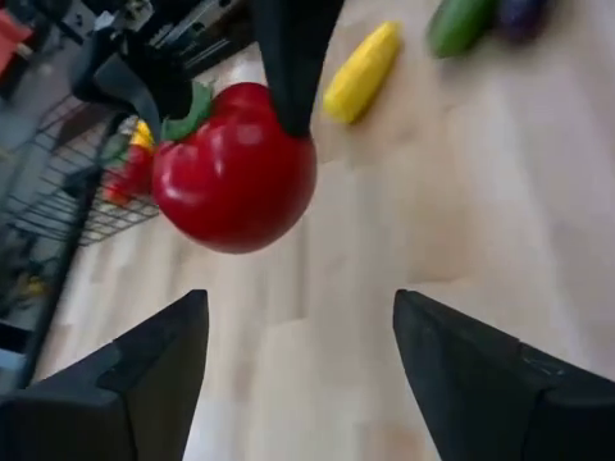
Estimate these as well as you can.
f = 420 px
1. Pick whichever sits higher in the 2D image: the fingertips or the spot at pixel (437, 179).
the spot at pixel (437, 179)
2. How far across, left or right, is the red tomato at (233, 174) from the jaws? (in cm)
2.1 left
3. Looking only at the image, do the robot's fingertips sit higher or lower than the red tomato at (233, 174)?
lower
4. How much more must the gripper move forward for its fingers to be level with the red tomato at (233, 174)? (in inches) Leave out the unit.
1.9
